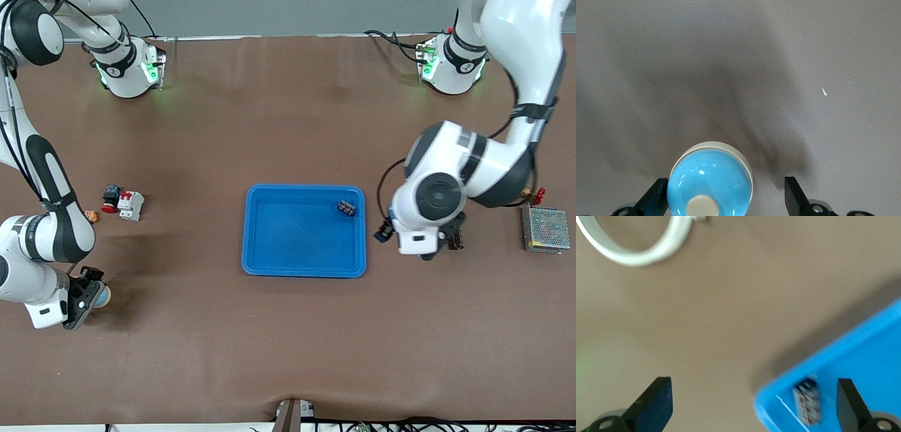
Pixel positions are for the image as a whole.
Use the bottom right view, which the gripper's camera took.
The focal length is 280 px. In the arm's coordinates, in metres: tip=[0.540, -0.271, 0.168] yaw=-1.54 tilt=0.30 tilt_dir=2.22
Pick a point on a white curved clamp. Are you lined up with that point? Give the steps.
White curved clamp: at (631, 258)
Going straight down, the gripper lands at: (799, 303)
Offset right in the image ≈ -0.205 m
Offset up in the image ≈ 0.053 m
Image right, in the arm's axes = (cos(yaw), sin(yaw)) = (cos(-1.54), sin(-1.54)) = (0.031, -1.000)
Image up, in the arm's axes = (-sin(yaw), cos(yaw)) = (1.000, 0.031)
Move = offset right × image right + offset up × image up = -0.205 × (0.031, -1.000) + 0.053 × (1.000, 0.031) = (0.047, 0.207) m
Target = tip + move = (0.540, -0.271) + (0.047, 0.207) = (0.587, -0.064) m
Length of the move = √(0.047² + 0.207²) = 0.212 m
Lined up (within 0.02 m)? 0.212 ≥ 0.02, so no
